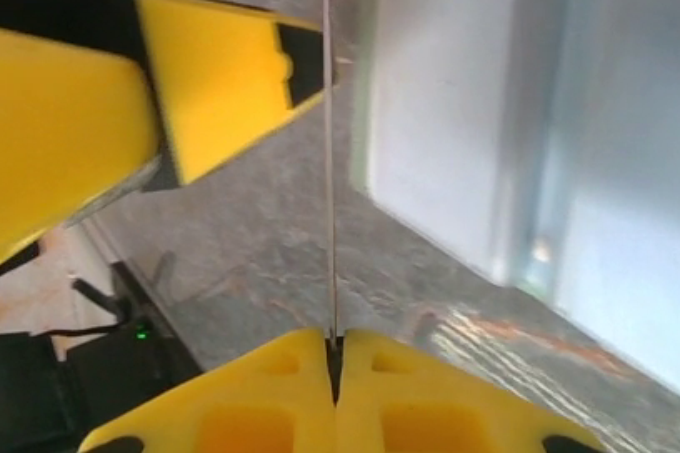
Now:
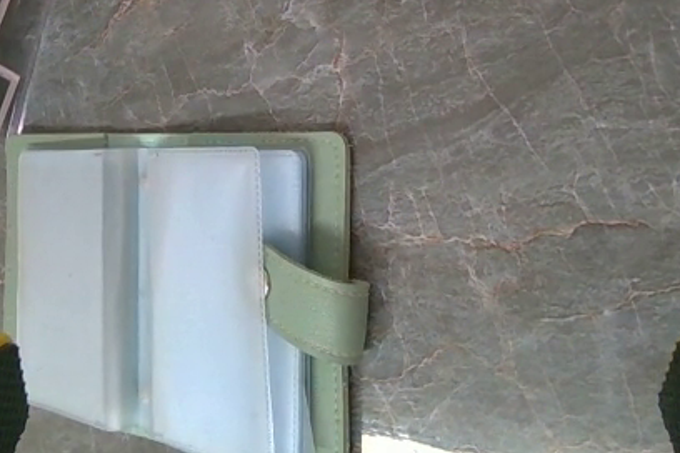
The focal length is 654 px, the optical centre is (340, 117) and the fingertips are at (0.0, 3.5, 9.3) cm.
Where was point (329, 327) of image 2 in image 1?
out of view
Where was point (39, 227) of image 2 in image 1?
[408, 9]
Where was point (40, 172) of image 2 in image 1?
out of view
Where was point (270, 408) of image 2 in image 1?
out of view
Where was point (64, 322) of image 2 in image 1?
[436, 136]
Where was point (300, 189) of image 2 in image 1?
out of view
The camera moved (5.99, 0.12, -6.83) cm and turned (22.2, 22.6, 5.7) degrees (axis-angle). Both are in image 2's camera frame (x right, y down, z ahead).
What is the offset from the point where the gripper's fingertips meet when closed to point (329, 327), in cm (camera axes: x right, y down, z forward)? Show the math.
Match in image 1: out of view, so can't triangulate
Estimated depth ≈ 17.1 cm
Right of the camera = (x − centre x) × depth / focal length = (329 − 340) × 17.1 / 654 = -0.3 cm
Down from the camera = (y − centre y) × depth / focal length = (327 − 117) × 17.1 / 654 = 5.5 cm
From the fingertips = (right, down, depth) − fingertips = (-0.3, 5.5, 17.1) − (0.0, 3.5, 9.3) = (-0.3, 2.0, 7.8) cm
Between the fingers? no
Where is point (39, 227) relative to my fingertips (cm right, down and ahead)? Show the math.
Match in image 1: (408, 9)
Lens distortion: small
Corrected for the turn = (408, 9) rotated by (-22.2, -22.6, -5.7) degrees = (142, 277)
Parallax in x = 142 − 39 = 103 px
Pixels from centre = 142 − 340 = -198 px
Depth = (focal length × move right − pixels from centre × move ahead) / parallax = (654 × 5.99 − (-198) × (-6.83)) / 103 = (3917.46 − 1352.34) / 103 = 2565.12 / 103 = 24.9 cm
Right of the camera = (x − centre x) × depth / focal length = (39 − 340) × 24.9 / 654 = -11.5 cm
Down from the camera = (y − centre y) × depth / focal length = (227 − 117) × 24.9 / 654 = 4.2 cm
From the fingertips = (right, down, depth) − fingertips = (-11.5, 4.2, 24.9) − (0.0, 3.5, 9.3) = (-11.5, 0.7, 15.6) cm
Between the fingers? no
